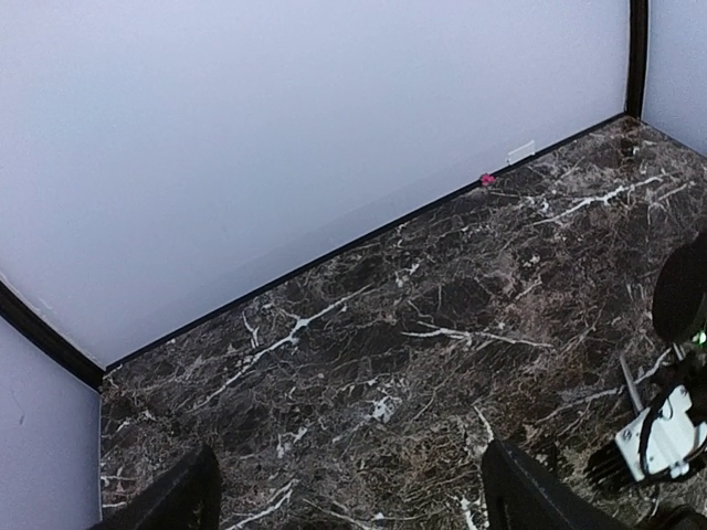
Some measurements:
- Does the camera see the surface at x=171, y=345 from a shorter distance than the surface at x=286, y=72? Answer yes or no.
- no
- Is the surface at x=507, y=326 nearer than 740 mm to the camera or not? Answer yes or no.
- yes
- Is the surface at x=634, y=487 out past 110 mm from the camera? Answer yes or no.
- yes
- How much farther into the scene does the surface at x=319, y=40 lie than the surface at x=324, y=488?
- Roughly 61 mm.
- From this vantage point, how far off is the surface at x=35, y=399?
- 407 mm.
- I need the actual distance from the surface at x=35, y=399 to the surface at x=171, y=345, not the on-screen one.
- I get 241 mm.
